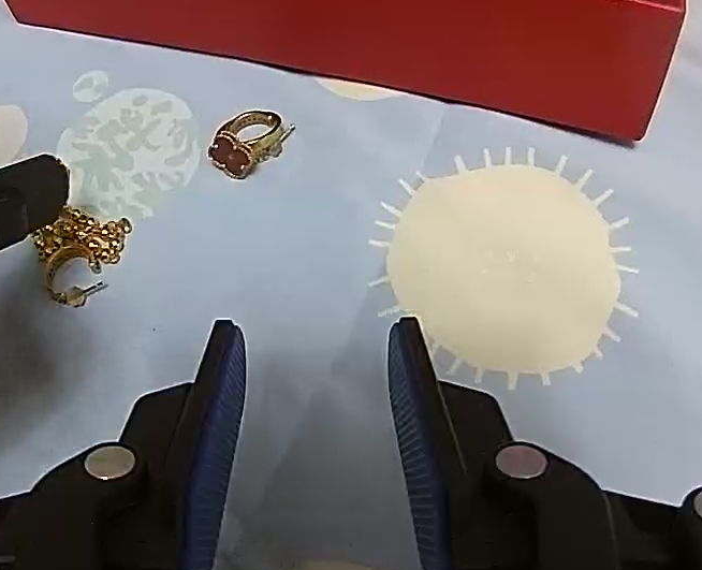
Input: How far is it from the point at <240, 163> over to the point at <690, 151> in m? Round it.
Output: 0.13 metres
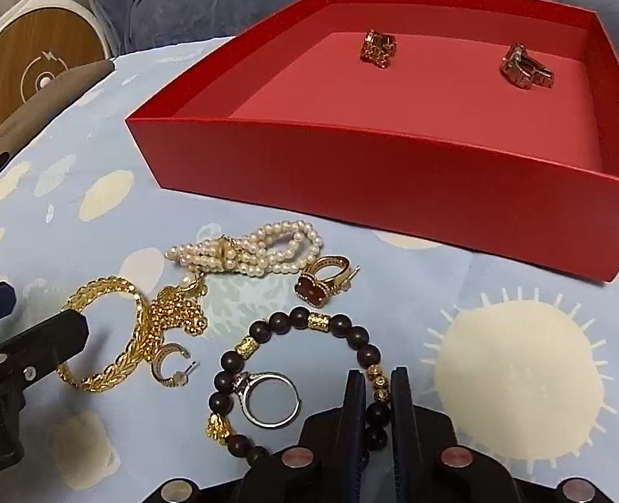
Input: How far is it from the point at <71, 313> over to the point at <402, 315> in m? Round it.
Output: 0.13 metres
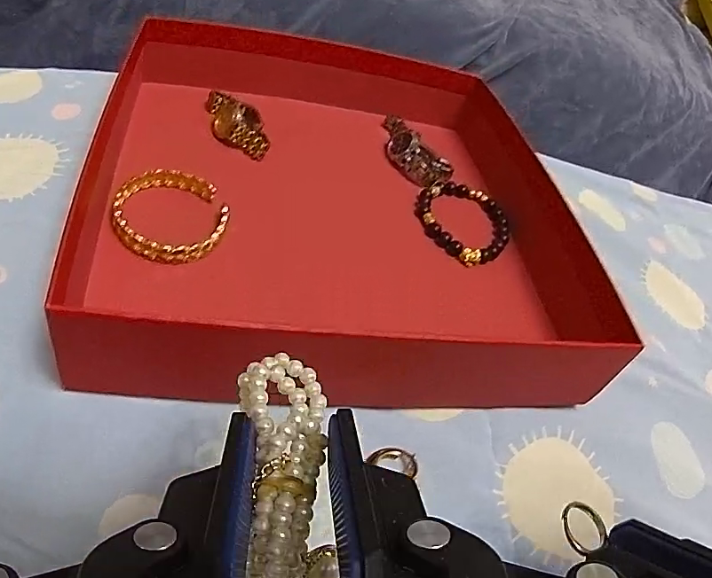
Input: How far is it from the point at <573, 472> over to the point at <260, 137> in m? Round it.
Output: 0.24 metres
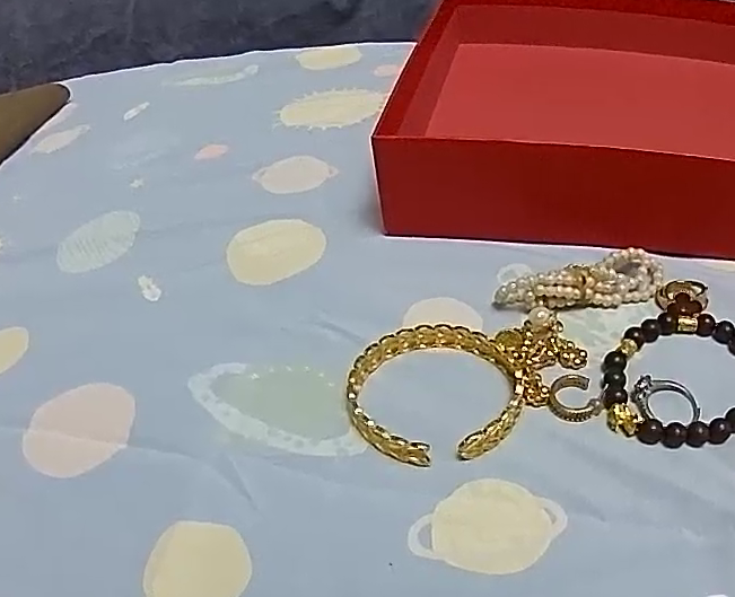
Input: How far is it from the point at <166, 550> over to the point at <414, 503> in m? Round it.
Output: 0.08 metres
